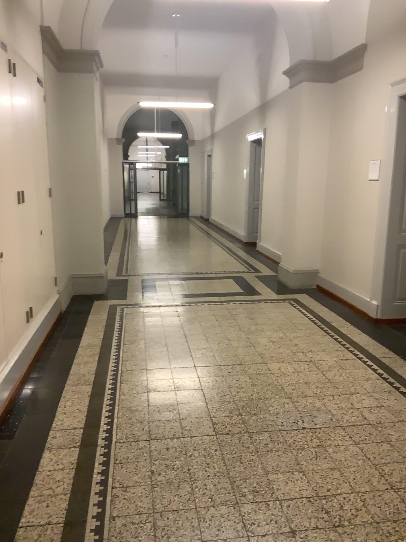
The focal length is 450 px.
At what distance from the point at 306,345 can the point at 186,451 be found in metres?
1.97

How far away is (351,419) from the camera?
2912 mm

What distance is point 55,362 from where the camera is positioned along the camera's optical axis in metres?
3.72

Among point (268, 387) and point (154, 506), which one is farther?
point (268, 387)

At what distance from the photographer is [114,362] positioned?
12.3 feet

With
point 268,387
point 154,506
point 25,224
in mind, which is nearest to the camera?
point 154,506

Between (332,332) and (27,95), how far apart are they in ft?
11.7

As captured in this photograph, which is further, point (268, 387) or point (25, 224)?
point (25, 224)

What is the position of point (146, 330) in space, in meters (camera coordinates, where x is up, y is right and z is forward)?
(-0.65, -0.56, 4.50)

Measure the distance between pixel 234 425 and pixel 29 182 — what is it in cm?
258

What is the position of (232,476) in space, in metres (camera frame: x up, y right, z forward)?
(-1.10, 0.16, 2.35)

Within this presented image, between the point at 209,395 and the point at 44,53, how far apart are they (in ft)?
12.7

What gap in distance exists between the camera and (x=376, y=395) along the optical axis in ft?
10.6

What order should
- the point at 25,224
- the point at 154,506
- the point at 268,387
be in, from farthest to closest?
the point at 25,224 > the point at 268,387 > the point at 154,506

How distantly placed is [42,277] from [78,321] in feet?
2.01

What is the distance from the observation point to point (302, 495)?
2213 millimetres

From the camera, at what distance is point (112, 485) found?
2279mm

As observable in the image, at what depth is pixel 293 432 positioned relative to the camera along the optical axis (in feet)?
9.06

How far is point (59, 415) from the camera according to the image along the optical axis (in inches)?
115

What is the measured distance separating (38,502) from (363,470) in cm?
167

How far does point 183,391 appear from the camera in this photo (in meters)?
3.27

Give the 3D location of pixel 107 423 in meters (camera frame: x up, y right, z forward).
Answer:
(-1.00, -0.59, 2.84)
